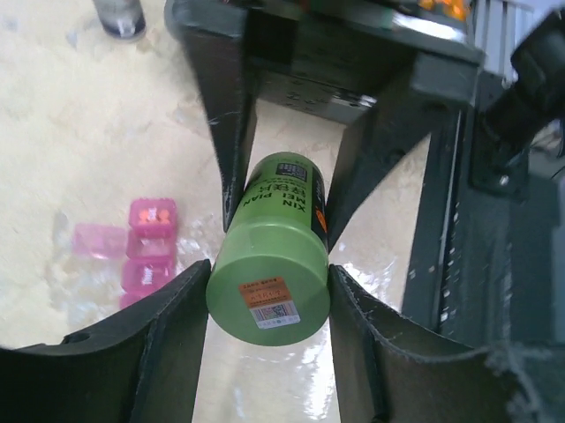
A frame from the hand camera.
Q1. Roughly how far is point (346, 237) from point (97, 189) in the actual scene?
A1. 25.2 cm.

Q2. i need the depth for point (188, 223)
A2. 33.4 cm.

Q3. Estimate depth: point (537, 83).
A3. 33.5 cm.

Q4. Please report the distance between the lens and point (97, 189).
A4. 33.5 cm.

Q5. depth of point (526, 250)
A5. 36.9 cm.

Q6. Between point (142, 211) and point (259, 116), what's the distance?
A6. 17.3 cm.

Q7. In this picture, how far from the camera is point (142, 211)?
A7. 31.0 cm.

